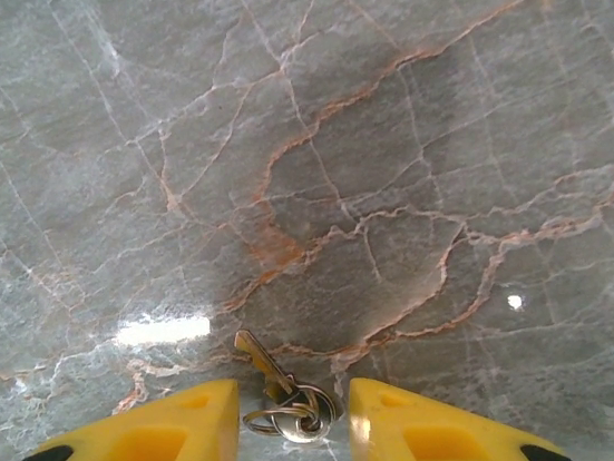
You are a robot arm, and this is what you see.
Q1. what is distance of the point at x=119, y=321 to the camera
a: 58 millimetres
b: 98 millimetres
A1. b

Q2. Estimate how far from the lens the point at x=548, y=239 is.
a: 362 millimetres
b: 171 millimetres
c: 81 millimetres
A2. c

Q3. What is the distance between the key at x=266, y=362 and the point at x=0, y=7, measured point to point?
a: 90 millimetres
b: 426 millimetres
c: 195 millimetres
A3. a

Q4. How much farther than the point at x=583, y=10 is the point at x=201, y=373 from the camera?
a: 3 millimetres
b: 14 millimetres
c: 7 millimetres
d: 28 millimetres
A4. d

Q5. Distance of the key at x=266, y=362 from the lens?
a: 185 millimetres
b: 25 millimetres
c: 95 millimetres
d: 49 millimetres
A5. c

